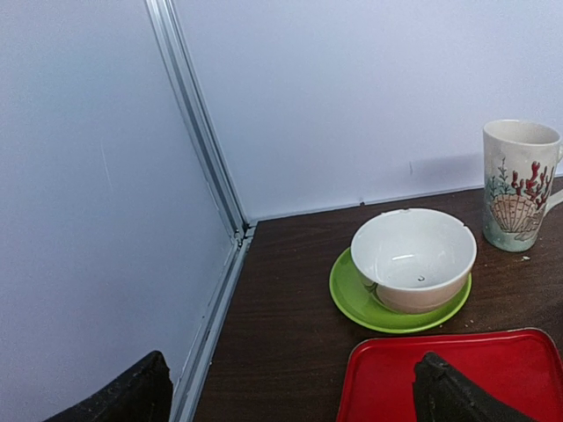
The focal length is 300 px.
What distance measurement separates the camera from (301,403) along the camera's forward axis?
0.216m

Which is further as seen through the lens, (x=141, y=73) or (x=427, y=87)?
(x=427, y=87)

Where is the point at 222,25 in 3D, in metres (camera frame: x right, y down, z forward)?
(-0.100, -0.293, 0.372)

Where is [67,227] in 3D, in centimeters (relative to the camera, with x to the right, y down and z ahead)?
(-18.2, 0.6, 19.7)

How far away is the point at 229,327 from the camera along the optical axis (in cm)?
31.3

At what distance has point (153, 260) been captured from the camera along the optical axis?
30.9cm

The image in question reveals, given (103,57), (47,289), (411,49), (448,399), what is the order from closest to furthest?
(448,399), (47,289), (103,57), (411,49)

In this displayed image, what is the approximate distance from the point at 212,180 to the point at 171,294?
217mm

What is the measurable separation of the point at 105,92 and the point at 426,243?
1.235 ft

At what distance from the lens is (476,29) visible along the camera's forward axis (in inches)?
12.77

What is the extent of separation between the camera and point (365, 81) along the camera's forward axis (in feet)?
1.309

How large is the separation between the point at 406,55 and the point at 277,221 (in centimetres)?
33.5

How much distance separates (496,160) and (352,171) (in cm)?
25.2

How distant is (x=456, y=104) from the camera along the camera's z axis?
1.290 ft

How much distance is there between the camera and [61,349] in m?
0.165

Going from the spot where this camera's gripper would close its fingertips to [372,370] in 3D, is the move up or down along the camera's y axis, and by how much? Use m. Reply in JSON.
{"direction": "down", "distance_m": 0.077}

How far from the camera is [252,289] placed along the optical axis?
1.180 ft

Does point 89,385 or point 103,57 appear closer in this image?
point 89,385

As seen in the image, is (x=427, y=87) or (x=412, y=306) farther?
(x=427, y=87)

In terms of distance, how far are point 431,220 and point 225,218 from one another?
347 mm

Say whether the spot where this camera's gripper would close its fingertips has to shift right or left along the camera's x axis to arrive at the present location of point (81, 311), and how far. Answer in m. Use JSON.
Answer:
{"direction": "left", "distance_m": 0.172}

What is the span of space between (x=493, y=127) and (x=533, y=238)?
0.141 m

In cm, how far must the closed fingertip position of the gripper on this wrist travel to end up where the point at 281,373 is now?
17.7

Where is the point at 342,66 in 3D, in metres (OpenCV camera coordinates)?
(0.079, -0.226, 0.392)

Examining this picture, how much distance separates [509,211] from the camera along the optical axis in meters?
0.262

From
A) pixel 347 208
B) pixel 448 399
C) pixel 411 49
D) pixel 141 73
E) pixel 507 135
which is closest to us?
pixel 448 399

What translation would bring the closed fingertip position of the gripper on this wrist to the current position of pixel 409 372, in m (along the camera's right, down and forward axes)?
(0.100, 0.075, 0.119)
